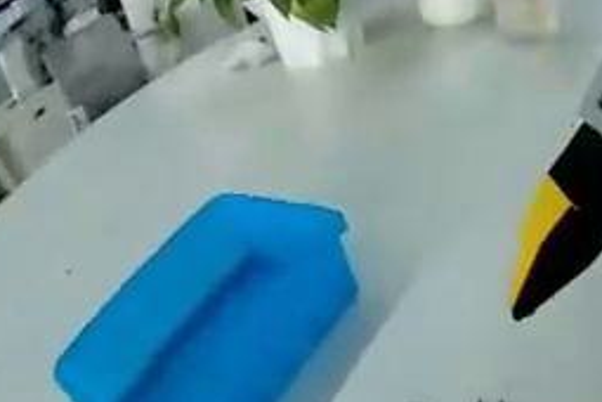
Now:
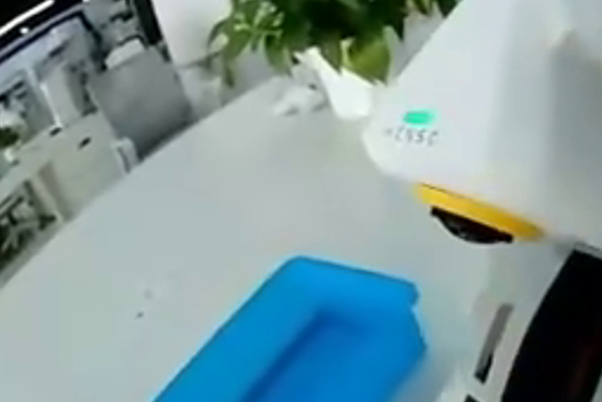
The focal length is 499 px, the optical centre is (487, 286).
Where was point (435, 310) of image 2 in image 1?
[366, 246]
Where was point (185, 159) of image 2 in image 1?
[131, 117]
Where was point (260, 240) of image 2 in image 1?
[196, 188]
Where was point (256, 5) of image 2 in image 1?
out of view
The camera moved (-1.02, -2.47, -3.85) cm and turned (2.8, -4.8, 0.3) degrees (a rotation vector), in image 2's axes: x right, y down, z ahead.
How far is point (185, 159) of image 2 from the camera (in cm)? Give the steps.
Match in image 1: (131, 117)
Lens distortion: too large to triangulate
Depth ≈ 77.5 cm
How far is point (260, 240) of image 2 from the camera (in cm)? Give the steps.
Match in image 1: (196, 188)
Lens distortion: too large to triangulate
Depth ≈ 49.2 cm
